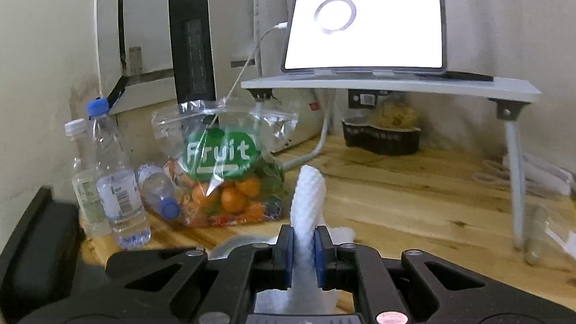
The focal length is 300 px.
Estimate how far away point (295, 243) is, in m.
0.12
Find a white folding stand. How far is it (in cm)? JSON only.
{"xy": [510, 94], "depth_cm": 25.2}
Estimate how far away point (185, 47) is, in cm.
57.8
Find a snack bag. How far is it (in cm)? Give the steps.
Pixel: (228, 176)
Edges: (224, 100), (228, 224)
Span in the image = sqrt((228 - 224)^2 + (224 - 100)^2) = 124 px
Physical span: about 18.5 cm
Distance from the camera = focal length * physical span / span in the image = 300 * 18.5 / 124 = 44.8 cm
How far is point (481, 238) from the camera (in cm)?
35.2
